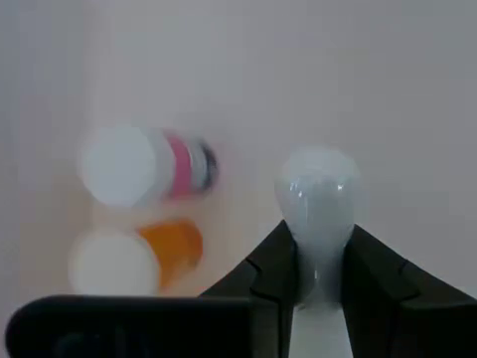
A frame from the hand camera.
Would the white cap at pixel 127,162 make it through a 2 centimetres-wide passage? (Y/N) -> N
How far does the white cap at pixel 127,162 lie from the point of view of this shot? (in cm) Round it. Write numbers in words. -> fourteen centimetres
